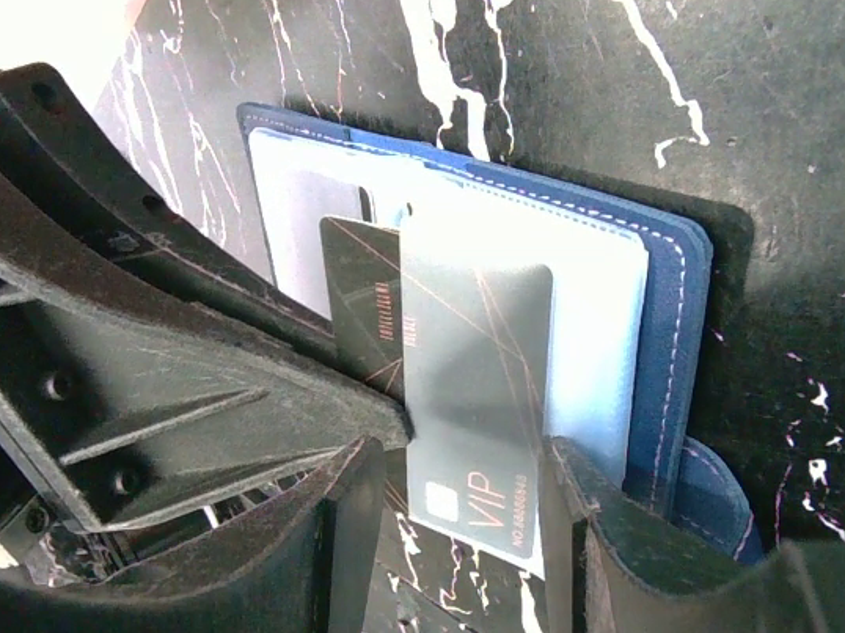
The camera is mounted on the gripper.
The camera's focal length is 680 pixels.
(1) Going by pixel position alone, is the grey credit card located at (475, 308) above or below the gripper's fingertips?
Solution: Above
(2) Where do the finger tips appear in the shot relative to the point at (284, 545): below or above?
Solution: Above
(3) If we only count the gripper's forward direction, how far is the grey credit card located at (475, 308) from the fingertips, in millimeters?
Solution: Around 19 mm
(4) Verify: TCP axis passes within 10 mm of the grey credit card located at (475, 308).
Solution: No
